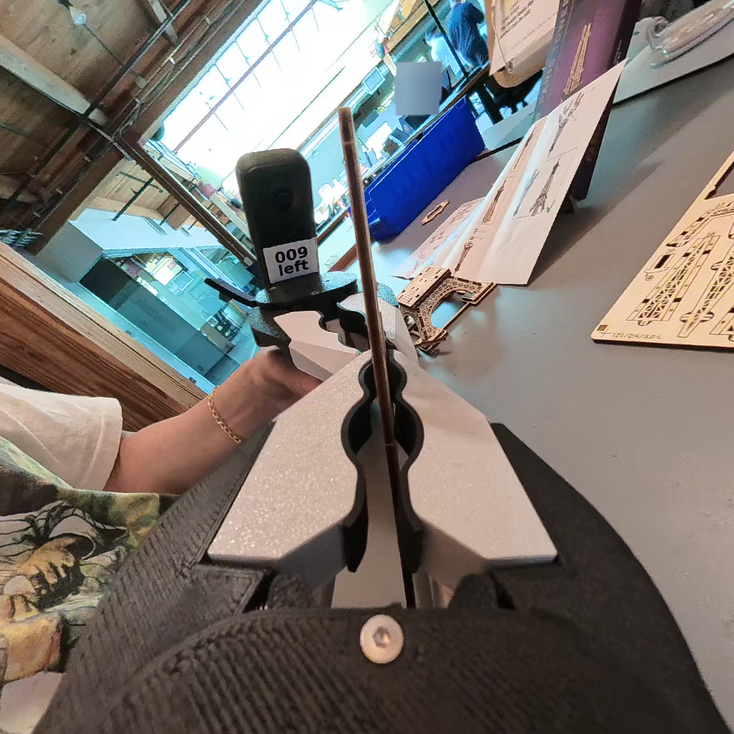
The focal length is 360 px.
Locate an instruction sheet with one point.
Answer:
(512, 214)

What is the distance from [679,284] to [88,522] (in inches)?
16.14

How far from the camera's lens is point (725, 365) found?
135mm

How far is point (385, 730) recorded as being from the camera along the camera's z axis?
4.0 cm

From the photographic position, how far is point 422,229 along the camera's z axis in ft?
2.22

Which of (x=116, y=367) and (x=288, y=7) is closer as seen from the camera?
(x=116, y=367)

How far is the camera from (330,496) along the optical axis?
0.07m

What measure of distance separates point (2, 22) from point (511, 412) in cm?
501.7

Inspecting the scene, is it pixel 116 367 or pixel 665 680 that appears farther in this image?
pixel 116 367

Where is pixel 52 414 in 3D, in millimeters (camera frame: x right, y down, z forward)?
(-279, 45, 337)

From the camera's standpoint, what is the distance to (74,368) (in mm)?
927

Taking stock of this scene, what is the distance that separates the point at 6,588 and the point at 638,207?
1.554ft

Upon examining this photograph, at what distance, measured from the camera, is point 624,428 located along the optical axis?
0.475 ft

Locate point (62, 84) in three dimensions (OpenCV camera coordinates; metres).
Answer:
(-2.867, -2.651, 3.758)

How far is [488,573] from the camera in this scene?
59mm

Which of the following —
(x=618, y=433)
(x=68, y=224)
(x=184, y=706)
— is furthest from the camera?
(x=68, y=224)

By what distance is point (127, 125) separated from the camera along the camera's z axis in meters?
4.58

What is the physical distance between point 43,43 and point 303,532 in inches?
211.61

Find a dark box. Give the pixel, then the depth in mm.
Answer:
(592, 44), 296 mm
